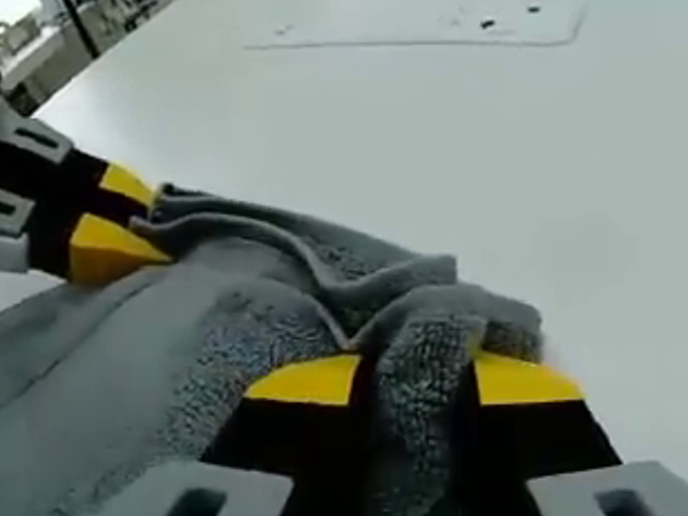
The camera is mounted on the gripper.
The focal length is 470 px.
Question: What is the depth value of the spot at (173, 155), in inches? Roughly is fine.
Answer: Approx. 12 inches

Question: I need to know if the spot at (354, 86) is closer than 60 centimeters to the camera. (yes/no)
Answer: Yes

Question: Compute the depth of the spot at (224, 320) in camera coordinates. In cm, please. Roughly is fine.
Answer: Approx. 16 centimeters

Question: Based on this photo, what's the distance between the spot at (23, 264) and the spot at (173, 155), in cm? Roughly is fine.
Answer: Approx. 17 centimeters

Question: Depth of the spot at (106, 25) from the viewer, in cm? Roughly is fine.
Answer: Approx. 192 centimeters

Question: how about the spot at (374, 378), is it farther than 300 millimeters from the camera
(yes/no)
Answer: No

